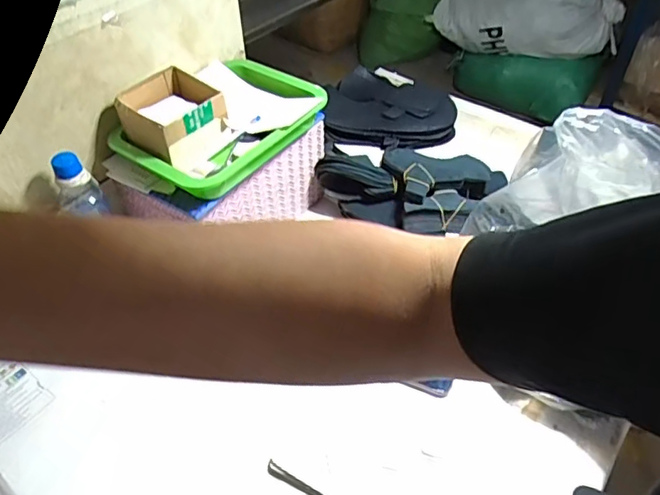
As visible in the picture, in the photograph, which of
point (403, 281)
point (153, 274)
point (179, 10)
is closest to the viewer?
point (153, 274)

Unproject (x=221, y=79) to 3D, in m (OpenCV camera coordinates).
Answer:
(-0.170, -0.263, 0.856)

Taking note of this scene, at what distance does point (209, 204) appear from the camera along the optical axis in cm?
69.4

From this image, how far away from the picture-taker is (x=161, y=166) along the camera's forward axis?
2.244 feet

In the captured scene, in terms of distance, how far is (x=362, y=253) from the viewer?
0.259 meters

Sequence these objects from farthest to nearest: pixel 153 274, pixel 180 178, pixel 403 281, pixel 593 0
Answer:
1. pixel 593 0
2. pixel 180 178
3. pixel 403 281
4. pixel 153 274

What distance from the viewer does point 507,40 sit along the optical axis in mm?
2519

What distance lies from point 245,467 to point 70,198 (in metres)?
0.399

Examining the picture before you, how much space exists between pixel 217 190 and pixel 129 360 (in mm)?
471

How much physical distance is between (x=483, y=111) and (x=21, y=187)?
0.840 meters

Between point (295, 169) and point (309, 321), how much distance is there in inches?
23.88

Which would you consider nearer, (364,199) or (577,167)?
(577,167)

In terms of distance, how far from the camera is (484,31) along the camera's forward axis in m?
2.591

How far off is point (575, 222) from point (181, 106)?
24.32 inches

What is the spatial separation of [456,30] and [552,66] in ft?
1.710

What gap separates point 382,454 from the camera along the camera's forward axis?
24.48 inches

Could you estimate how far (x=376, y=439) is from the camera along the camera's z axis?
0.620 meters

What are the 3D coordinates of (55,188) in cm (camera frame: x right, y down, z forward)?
(-35.3, -7.6, 70.5)

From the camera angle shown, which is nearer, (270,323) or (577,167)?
(270,323)

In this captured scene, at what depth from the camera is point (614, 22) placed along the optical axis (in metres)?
2.116

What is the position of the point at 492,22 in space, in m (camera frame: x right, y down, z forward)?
(0.753, -1.042, 2.536)

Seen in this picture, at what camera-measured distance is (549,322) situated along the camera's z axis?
0.776 ft

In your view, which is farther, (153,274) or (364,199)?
(364,199)
